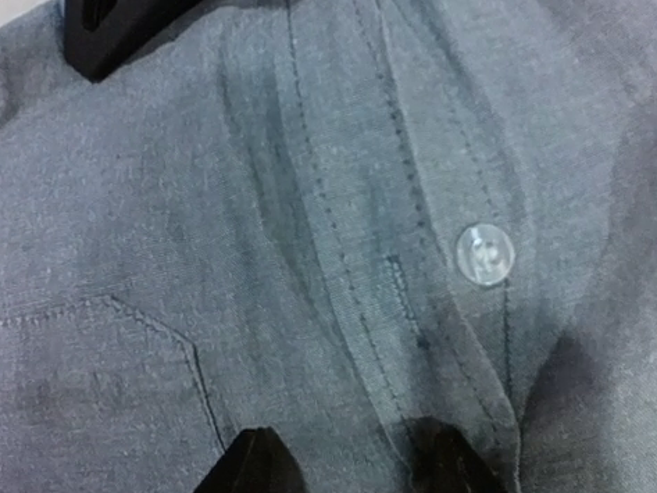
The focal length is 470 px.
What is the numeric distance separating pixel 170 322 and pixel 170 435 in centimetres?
2.9

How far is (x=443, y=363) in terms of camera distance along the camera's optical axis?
0.104 m

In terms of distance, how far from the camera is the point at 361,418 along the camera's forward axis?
105mm

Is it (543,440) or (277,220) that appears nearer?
(543,440)

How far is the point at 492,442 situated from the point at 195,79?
0.409ft

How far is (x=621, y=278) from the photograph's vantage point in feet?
0.323

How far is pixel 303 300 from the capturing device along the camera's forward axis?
11.2 centimetres

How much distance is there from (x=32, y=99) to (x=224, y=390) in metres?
0.123

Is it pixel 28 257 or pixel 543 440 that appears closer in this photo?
pixel 543 440

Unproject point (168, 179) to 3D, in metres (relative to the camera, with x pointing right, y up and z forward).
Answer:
(-0.044, 0.018, 0.124)

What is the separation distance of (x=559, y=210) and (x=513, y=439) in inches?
2.19

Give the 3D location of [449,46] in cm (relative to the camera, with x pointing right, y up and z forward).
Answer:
(3.2, 5.3, 11.5)

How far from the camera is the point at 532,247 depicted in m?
0.105

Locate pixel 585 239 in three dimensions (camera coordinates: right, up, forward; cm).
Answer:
(6.2, 0.1, 10.3)

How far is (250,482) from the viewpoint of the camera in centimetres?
8.1

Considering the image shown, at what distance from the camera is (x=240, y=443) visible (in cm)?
8.8

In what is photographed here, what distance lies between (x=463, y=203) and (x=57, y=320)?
11.5 cm

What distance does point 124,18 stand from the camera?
0.381 ft

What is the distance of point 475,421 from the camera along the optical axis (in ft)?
0.327

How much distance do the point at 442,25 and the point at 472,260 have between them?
0.064 m
